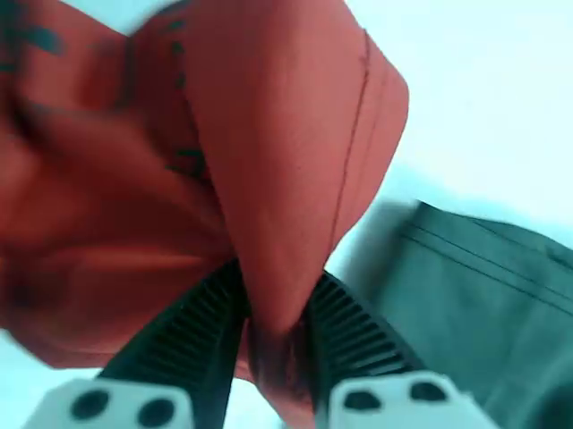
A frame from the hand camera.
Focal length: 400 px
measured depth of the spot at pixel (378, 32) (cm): 19
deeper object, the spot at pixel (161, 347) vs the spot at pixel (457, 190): spot at pixel (457, 190)
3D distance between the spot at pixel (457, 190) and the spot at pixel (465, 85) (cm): 5
